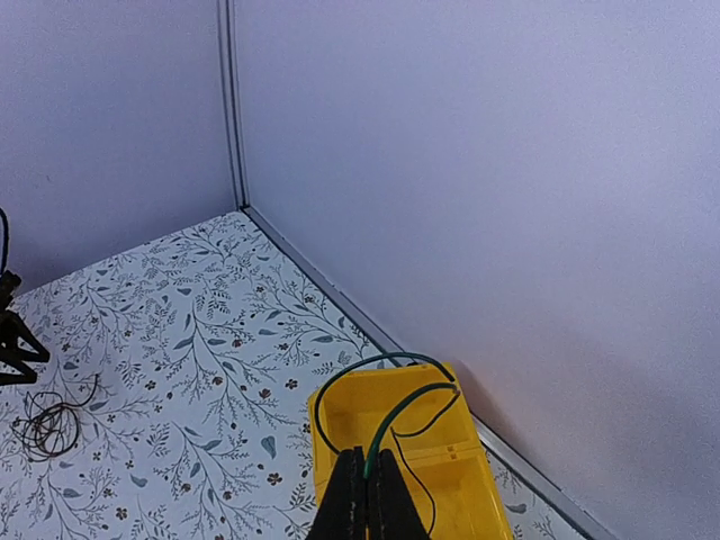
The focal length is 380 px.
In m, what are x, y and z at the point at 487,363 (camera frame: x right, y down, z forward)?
(0.153, 0.117, 0.439)

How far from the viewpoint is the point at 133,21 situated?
0.56 meters

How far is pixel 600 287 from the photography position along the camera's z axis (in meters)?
0.29

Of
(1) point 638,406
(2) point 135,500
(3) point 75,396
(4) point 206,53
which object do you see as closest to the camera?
(1) point 638,406

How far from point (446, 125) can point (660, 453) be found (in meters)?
0.40

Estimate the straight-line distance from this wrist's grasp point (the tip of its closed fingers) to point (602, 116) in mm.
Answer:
285

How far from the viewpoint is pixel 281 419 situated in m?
0.46

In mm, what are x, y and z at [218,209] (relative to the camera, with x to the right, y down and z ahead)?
(-359, -145, 914)

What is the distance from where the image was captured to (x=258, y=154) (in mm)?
779

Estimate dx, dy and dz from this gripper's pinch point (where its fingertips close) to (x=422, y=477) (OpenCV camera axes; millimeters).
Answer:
(62, 168, 264)

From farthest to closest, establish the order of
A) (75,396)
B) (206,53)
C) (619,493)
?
(206,53) → (75,396) → (619,493)

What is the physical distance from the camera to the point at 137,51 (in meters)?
0.60

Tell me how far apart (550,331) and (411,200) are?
220 mm

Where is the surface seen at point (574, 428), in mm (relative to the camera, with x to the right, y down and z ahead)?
(234, 176, 352)

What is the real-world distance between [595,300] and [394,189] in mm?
272

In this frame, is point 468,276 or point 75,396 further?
point 75,396

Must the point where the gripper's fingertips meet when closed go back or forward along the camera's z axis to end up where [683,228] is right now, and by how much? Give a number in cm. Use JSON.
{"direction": "forward", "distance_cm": 11.8}

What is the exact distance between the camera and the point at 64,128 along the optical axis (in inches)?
22.79

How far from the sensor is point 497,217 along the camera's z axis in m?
0.36

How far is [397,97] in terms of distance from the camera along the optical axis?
406 mm

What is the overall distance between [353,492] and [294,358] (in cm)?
48.9

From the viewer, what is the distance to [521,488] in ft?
1.27

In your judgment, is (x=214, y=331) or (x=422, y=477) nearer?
(x=422, y=477)

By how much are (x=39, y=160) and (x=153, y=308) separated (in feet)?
1.35

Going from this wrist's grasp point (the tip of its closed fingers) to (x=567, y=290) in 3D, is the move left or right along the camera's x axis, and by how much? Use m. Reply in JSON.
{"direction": "right", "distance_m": 0.188}

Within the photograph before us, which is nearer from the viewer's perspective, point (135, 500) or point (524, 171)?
point (524, 171)

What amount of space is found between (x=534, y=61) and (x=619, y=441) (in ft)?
1.22
